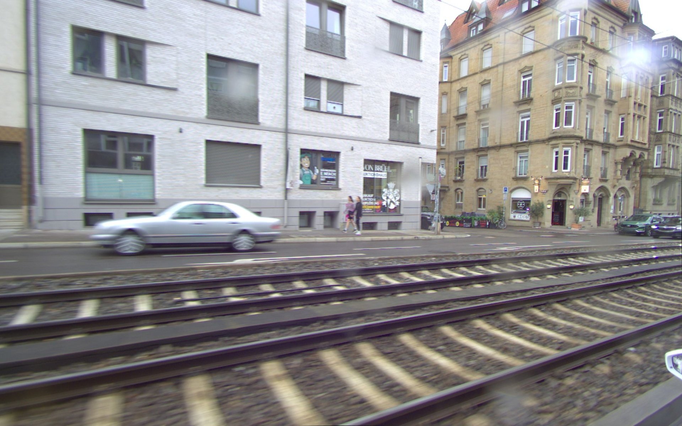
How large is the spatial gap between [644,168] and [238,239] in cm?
4385

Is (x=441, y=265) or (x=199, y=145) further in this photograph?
(x=199, y=145)

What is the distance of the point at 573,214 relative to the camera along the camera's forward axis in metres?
29.2

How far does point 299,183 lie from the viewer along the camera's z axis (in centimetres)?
1684

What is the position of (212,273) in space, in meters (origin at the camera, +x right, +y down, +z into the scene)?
(-2.46, 1.05, 6.58)

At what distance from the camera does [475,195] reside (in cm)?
3633

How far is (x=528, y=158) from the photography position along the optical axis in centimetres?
3109

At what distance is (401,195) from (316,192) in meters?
5.37

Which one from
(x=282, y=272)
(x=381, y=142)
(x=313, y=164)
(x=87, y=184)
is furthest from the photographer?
(x=381, y=142)

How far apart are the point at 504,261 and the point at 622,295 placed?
346 centimetres

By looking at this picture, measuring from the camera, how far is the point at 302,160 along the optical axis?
55.2 feet

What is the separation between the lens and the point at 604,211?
32910 millimetres

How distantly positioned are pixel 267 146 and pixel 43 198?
8.10m

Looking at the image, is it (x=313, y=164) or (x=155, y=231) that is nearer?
(x=155, y=231)

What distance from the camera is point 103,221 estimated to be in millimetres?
13295

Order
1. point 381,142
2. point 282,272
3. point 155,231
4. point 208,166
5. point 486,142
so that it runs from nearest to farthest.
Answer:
point 282,272, point 155,231, point 208,166, point 381,142, point 486,142

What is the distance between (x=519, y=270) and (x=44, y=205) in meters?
14.8

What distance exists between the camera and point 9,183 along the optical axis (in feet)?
39.2

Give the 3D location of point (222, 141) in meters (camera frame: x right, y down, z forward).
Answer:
(-5.17, -3.03, 14.87)

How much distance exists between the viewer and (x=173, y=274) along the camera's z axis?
247 inches

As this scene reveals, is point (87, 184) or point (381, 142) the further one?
point (381, 142)

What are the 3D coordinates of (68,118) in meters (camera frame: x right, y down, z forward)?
(-9.49, -3.24, 12.08)

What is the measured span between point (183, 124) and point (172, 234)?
6.35 metres
